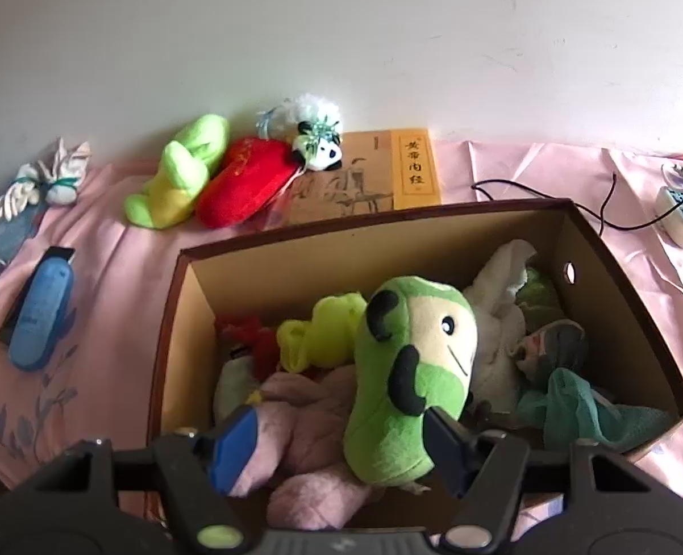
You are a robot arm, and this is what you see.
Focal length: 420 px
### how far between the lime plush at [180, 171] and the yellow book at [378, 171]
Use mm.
240 millimeters

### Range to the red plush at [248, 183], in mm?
483 millimeters

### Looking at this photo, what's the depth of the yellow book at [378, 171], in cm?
52.0 centimeters

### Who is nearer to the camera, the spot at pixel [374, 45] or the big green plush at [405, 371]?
the big green plush at [405, 371]

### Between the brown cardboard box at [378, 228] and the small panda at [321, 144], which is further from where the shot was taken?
the small panda

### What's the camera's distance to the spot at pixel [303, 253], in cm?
32.7 centimeters

